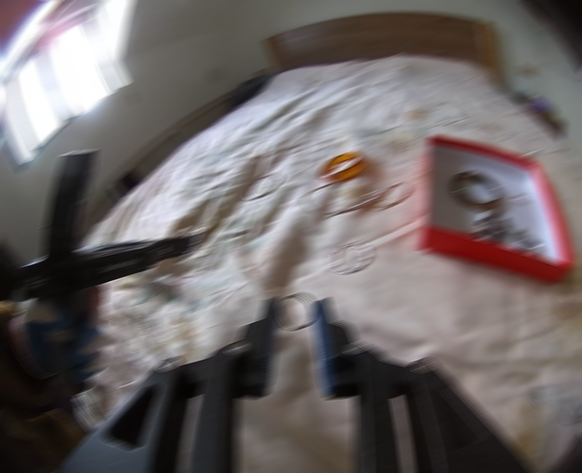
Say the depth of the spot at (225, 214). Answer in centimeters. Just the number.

38.6

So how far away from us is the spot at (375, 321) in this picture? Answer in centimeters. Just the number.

18.8

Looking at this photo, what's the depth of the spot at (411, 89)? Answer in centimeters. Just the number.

62.1

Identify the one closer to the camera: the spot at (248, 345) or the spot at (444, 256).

spot at (248, 345)

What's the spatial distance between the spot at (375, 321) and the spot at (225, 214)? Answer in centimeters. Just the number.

30.8

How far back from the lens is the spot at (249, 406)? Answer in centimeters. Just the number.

16.0

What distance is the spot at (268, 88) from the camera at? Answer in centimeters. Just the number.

129.5

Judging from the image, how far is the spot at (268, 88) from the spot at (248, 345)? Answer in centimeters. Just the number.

170.2

